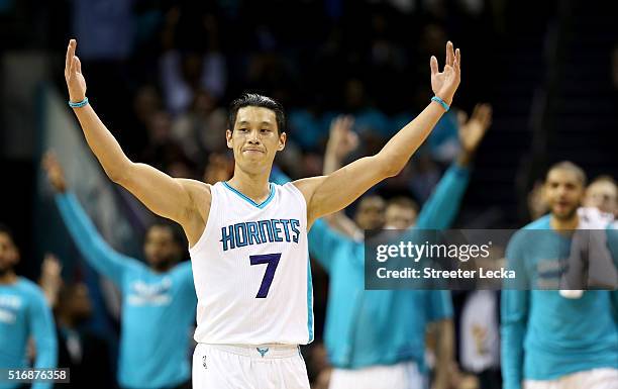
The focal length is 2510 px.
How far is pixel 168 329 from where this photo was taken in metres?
21.3

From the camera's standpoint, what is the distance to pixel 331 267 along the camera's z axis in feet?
68.8

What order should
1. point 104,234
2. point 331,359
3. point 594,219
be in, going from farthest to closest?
point 104,234 > point 331,359 > point 594,219

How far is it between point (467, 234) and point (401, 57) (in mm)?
15282

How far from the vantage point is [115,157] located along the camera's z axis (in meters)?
11.5

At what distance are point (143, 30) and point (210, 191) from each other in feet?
67.9

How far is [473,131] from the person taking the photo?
1883 cm

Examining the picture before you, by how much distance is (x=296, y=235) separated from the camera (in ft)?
40.7

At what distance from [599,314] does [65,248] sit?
12.2m

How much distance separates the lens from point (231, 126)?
41.3ft

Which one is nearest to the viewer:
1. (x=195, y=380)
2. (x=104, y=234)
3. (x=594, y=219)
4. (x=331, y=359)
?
(x=195, y=380)

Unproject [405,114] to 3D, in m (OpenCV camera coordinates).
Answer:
(1.20, -1.00, 31.42)

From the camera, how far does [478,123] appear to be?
18.6 metres

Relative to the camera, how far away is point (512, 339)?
57.3 ft

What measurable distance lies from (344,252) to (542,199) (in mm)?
1705

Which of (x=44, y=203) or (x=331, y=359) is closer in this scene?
(x=331, y=359)

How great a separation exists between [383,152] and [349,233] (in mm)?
8354

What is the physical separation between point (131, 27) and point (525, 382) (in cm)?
1601

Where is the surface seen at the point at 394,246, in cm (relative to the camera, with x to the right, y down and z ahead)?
(63, 38, 1844)

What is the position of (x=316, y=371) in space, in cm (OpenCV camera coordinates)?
(7, 172, 2452)

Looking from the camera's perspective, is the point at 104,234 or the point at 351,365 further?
the point at 104,234

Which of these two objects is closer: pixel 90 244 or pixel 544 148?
pixel 90 244

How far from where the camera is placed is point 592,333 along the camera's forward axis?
17.0 m
